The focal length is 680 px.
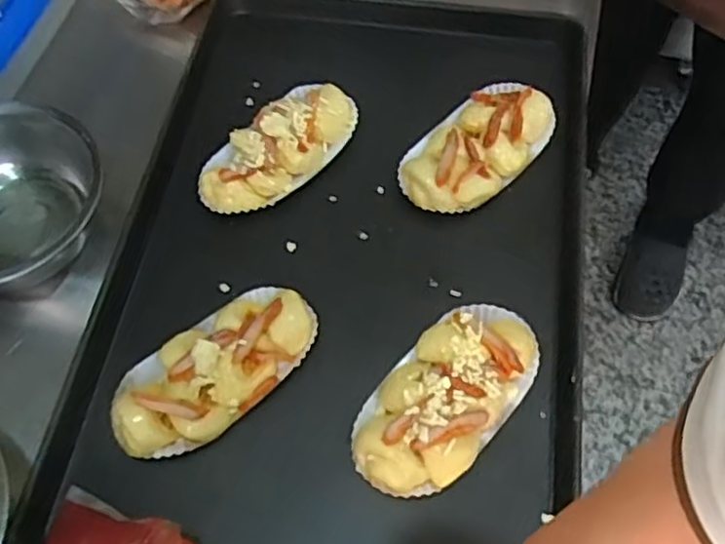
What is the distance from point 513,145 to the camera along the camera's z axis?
25.82 inches

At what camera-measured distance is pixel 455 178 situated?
2.067 ft

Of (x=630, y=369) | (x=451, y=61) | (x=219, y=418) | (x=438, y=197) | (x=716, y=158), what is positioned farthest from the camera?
(x=716, y=158)

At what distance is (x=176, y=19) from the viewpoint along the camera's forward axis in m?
0.796

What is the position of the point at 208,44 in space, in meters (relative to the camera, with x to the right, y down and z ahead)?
(-0.167, -0.246, 0.741)

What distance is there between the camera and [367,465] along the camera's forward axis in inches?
20.07

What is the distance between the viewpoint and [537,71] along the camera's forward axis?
0.739 m

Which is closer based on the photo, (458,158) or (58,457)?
(58,457)

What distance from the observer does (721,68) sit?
5.008ft

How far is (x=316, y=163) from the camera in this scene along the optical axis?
2.212ft

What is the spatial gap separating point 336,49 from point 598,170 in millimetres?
1096

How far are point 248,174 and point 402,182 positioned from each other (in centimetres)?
14.5

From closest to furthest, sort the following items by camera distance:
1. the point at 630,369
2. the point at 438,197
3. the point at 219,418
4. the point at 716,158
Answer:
1. the point at 219,418
2. the point at 438,197
3. the point at 630,369
4. the point at 716,158

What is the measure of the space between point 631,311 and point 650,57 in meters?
0.707

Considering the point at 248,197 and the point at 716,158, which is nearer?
the point at 248,197

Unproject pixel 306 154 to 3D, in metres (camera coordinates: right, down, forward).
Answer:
(-0.054, -0.114, 0.663)

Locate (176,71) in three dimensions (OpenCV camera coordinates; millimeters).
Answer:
(-241, -260, 888)

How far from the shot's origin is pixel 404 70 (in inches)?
30.73

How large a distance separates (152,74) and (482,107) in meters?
0.453

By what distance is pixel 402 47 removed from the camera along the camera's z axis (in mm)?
779

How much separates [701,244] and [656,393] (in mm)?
393

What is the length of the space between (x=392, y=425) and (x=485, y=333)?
108mm

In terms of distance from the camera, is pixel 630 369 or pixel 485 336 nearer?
pixel 485 336
